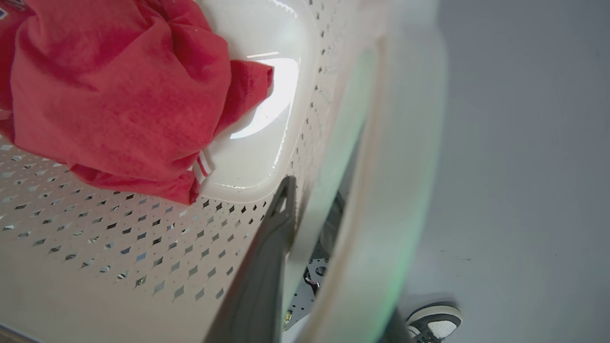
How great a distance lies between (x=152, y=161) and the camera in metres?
0.202

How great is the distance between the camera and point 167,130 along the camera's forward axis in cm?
19.6

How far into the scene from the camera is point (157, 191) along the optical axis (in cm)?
23.4
